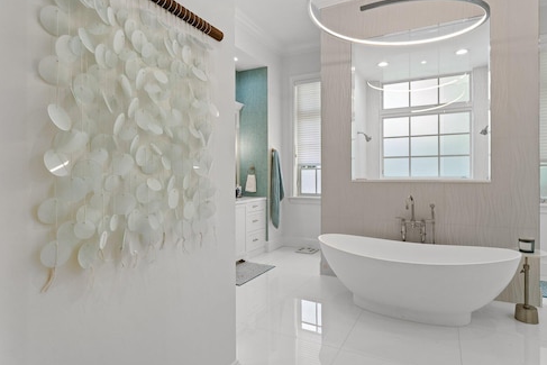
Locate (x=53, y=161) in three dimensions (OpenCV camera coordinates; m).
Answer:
(-0.62, -0.06, 0.91)

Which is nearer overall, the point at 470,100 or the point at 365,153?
the point at 470,100

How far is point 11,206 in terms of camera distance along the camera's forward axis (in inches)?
33.6

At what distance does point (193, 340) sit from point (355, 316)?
1.56 m

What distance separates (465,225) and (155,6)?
3.03 meters

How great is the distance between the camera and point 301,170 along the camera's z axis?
4985mm

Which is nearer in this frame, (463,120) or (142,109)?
(142,109)

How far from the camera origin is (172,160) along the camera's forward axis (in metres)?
1.29

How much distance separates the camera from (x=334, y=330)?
91.7 inches

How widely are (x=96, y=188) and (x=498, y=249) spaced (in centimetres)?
300

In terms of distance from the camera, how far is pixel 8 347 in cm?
85

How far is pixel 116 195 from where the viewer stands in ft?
3.57

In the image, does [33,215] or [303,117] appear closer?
[33,215]

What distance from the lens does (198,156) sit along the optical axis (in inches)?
56.5

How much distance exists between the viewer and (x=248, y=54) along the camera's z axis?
14.0 feet

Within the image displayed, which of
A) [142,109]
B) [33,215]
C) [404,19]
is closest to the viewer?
[33,215]

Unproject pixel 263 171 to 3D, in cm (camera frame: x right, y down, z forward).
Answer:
(-14, -18, 476)

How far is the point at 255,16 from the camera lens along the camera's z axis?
3983mm

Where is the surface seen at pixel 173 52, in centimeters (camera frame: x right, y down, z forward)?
(-41, -54, 128)

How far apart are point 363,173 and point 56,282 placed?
3092 mm

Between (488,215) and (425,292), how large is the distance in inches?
45.5

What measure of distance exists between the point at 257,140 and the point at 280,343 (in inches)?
123

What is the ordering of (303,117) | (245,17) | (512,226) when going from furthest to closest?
(303,117)
(245,17)
(512,226)
